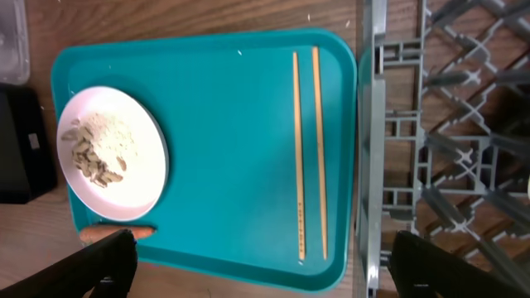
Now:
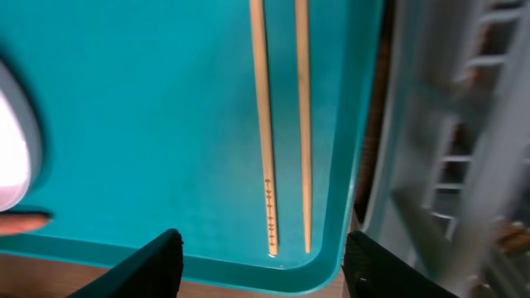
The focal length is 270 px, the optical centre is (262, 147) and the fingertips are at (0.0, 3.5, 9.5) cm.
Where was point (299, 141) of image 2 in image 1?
[318, 180]
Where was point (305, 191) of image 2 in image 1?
[322, 212]
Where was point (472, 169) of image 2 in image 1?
[415, 196]
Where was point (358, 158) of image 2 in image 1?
[350, 189]
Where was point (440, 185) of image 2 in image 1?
[399, 206]
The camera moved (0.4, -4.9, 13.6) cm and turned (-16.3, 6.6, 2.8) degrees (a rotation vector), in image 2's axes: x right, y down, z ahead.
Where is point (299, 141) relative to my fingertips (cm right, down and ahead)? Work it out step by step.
Match in image 1: (318, 180)
Lens distortion: small
Corrected for the turn = (318, 180) rotated by (16.3, -6.6, -2.8) degrees = (286, 101)
Shift in y = 101 − 141 = -40 px
Pixels from centre = 101 − 147 = -46 px
Depth = (focal length × move down − pixels from centre × move ahead) ÷ shift = (270 × (-4.9) − (-46) × 13.6) ÷ (-40) = (-1323 − (-625.6)) ÷ (-40) = -697.4 ÷ (-40) = 17.4 cm
Right of the camera = (x − centre x) × depth ÷ focal length = (299 − 262) × 17.4 ÷ 270 = 2.4 cm
Down from the camera = (y − centre y) × depth ÷ focal length = (141 − 147) × 17.4 ÷ 270 = -0.4 cm
Offset = (right, down, depth) − fingertips = (2.4, -0.4, 17.4) − (0.0, 3.5, 9.5) = (2.4, -3.9, 7.9) cm
Between the fingers? no
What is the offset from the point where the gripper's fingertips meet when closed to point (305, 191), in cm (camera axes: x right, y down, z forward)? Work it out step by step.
Match in image 1: (322, 212)
Lens distortion: small
Corrected for the turn = (322, 212) rotated by (16.3, -6.6, -2.8) degrees = (290, 131)
Shift in y = 131 − 191 = -60 px
Pixels from centre = 131 − 147 = -16 px
Depth = (focal length × move down − pixels from centre × move ahead) ÷ shift = (270 × (-4.9) − (-16) × 13.6) ÷ (-60) = (-1323 − (-217.6)) ÷ (-60) = -1105.4 ÷ (-60) = 18.4 cm
Right of the camera = (x − centre x) × depth ÷ focal length = (305 − 262) × 18.4 ÷ 270 = 2.9 cm
Down from the camera = (y − centre y) × depth ÷ focal length = (191 − 147) × 18.4 ÷ 270 = 3.0 cm
Offset = (right, down, depth) − fingertips = (2.9, 3.0, 18.4) − (0.0, 3.5, 9.5) = (2.9, -0.5, 8.9) cm
Between the fingers? no
